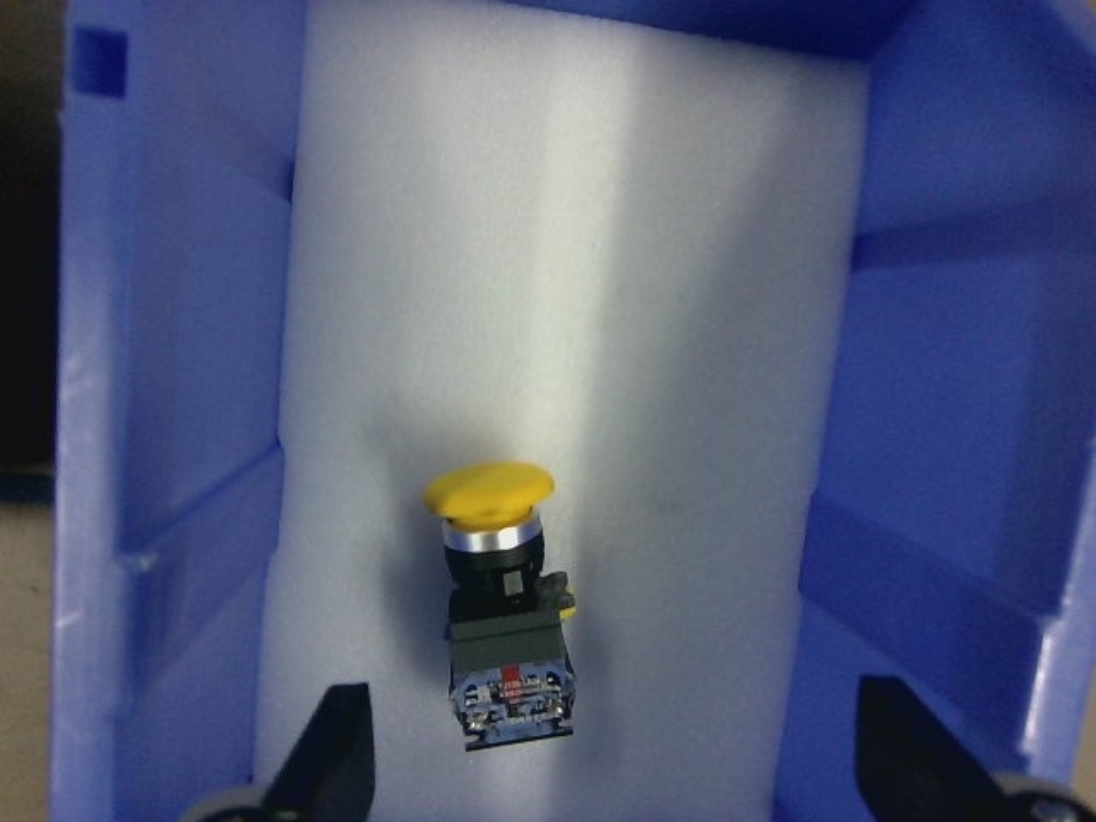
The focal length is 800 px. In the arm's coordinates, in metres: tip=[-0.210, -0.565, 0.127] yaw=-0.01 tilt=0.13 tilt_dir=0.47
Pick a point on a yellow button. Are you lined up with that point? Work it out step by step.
Yellow button: pixel (492, 495)
Spot straight below the gripper: (562, 593)
Gap right in the picture ≈ -0.020 m
Gap up in the picture ≈ 0.031 m
Picture right, in the arm's axes = (cos(yaw), sin(yaw)) = (cos(-0.01), sin(-0.01)) = (1.000, -0.010)
Picture up, in the arm's axes = (-sin(yaw), cos(yaw)) = (0.010, 1.000)
Move = gap right × picture right + gap up × picture up = -0.020 × (1.000, -0.010) + 0.031 × (0.010, 1.000) = (-0.020, 0.031) m
New position = tip + move = (-0.210, -0.565) + (-0.020, 0.031) = (-0.230, -0.534) m
Length of the move = √((-0.020)² + 0.031²) = 0.037 m
Lined up (within 0.02 m)? 0.037 ≥ 0.02, so no
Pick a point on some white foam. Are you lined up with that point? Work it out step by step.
White foam: pixel (572, 226)
Spot straight below the gripper: (562, 593)
Gap right in the picture ≈ 0.007 m
Gap up in the picture ≈ 0.111 m
Picture right, in the arm's axes = (cos(yaw), sin(yaw)) = (cos(-0.01), sin(-0.01)) = (1.000, -0.010)
Picture up, in the arm's axes = (-sin(yaw), cos(yaw)) = (0.010, 1.000)
Move = gap right × picture right + gap up × picture up = 0.007 × (1.000, -0.010) + 0.111 × (0.010, 1.000) = (0.008, 0.111) m
New position = tip + move = (-0.210, -0.565) + (0.008, 0.111) = (-0.202, -0.454) m
Length of the move = √(0.008² + 0.111²) = 0.111 m
Lined up (within 0.02 m)? 0.111 ≥ 0.02, so no
